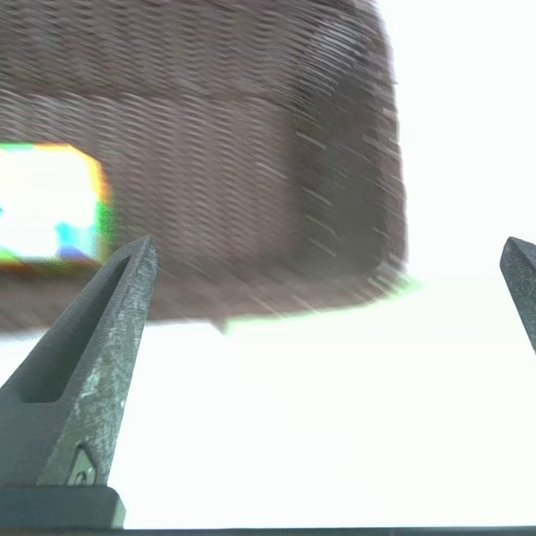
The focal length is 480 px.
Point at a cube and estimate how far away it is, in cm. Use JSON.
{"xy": [28, 205], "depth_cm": 25.1}
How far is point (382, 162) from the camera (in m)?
0.271
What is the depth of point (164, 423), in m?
0.309
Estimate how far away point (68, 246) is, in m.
0.253
